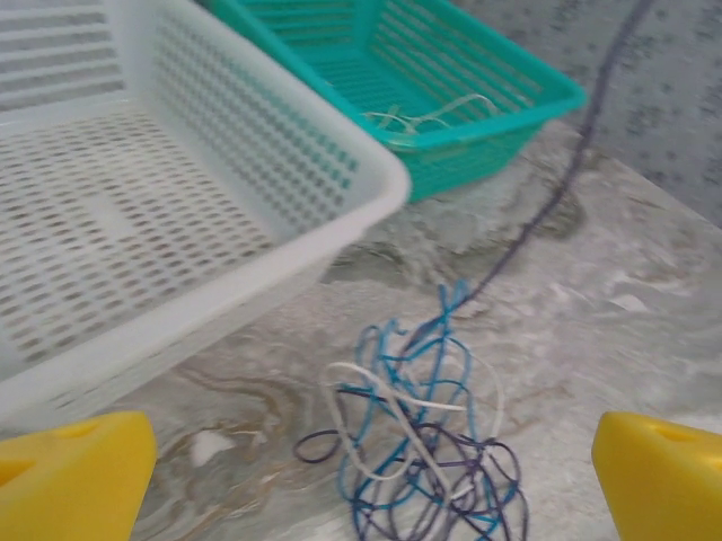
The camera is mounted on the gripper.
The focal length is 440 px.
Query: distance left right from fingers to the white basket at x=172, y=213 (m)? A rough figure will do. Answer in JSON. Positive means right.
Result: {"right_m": -0.15}
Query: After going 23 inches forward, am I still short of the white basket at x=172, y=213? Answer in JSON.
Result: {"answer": false}
